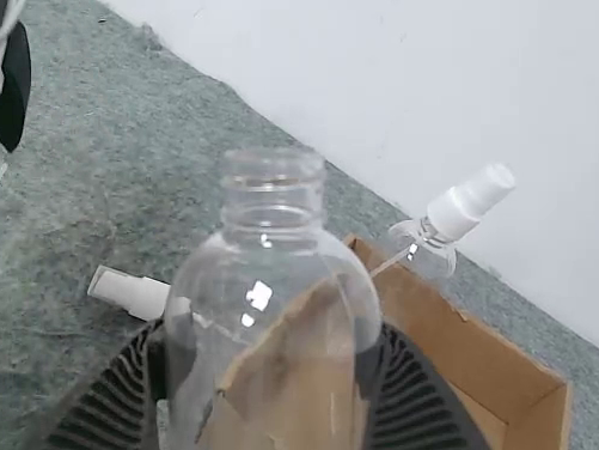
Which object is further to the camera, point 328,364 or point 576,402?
point 576,402

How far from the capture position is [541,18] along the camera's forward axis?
0.38 meters

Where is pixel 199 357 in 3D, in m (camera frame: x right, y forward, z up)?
(-0.021, 0.113, -0.028)

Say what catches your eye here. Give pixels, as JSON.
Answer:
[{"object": "clear upright bottle", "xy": [270, 280]}]

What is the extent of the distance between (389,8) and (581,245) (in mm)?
237

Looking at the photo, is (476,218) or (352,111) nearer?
(476,218)

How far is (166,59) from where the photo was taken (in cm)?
51.3

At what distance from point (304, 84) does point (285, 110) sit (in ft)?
0.10

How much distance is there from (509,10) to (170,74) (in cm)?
28.9

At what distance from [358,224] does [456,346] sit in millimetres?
135

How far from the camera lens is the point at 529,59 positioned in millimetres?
393

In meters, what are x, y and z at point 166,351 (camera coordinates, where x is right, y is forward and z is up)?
(-0.030, 0.120, -0.028)

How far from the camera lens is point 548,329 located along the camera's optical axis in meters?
0.43

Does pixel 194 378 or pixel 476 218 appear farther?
pixel 476 218

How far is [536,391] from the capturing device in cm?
32.3

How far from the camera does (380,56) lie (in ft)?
1.46

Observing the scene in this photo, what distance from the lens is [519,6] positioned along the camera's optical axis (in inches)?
15.09

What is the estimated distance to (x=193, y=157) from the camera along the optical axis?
16.42 inches
